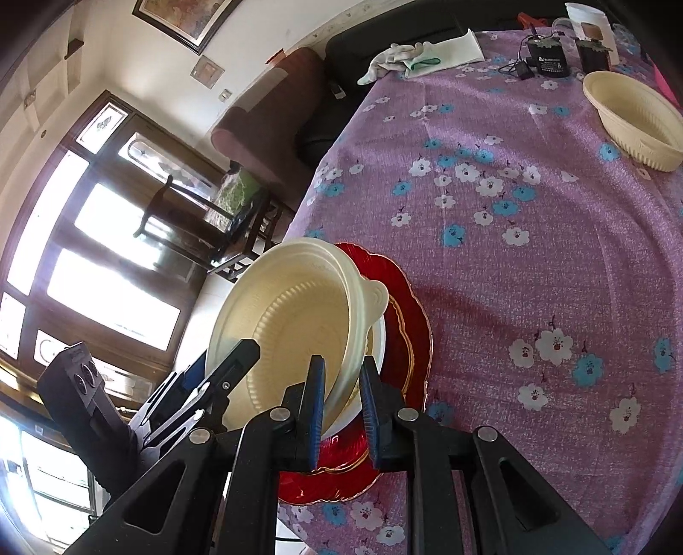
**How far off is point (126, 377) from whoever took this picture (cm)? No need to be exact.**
219

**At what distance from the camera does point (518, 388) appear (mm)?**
127

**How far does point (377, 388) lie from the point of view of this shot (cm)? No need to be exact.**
10

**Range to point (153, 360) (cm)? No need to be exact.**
241

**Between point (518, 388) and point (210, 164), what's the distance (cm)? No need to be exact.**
359

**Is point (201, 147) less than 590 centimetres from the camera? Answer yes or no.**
yes

